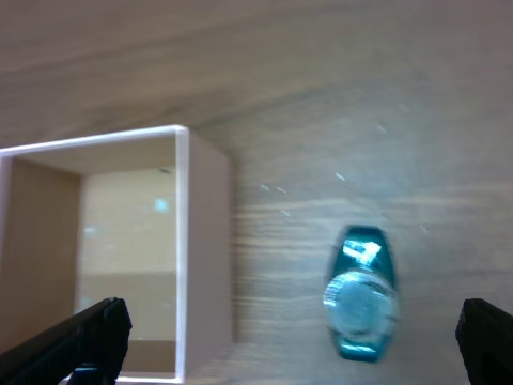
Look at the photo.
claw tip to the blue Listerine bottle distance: 6.4 cm.
